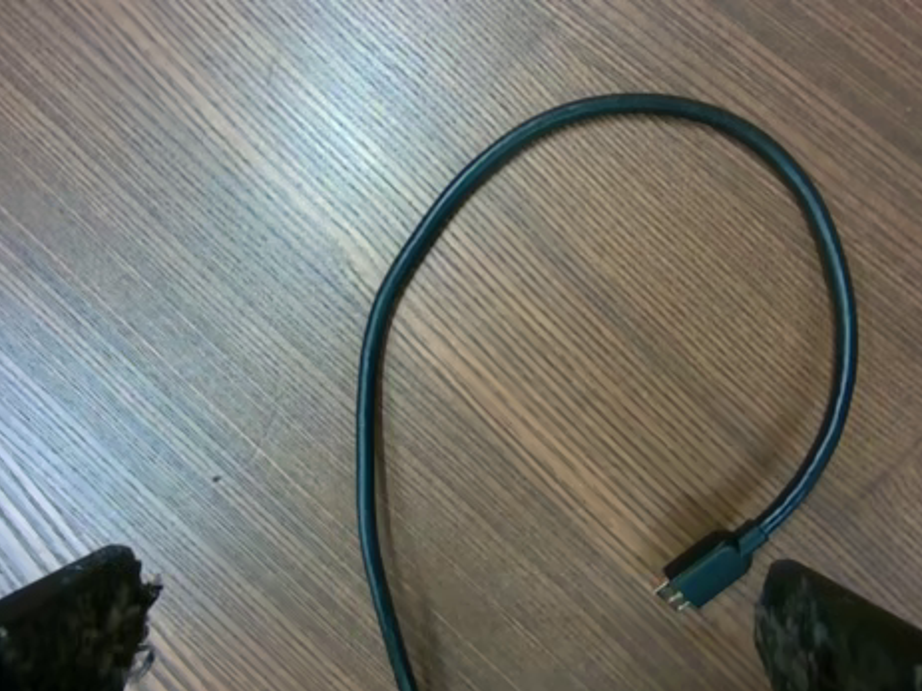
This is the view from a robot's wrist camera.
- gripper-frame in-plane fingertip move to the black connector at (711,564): 7.3 centimetres right, then 6.2 centimetres down
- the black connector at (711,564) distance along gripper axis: 6.9 centimetres
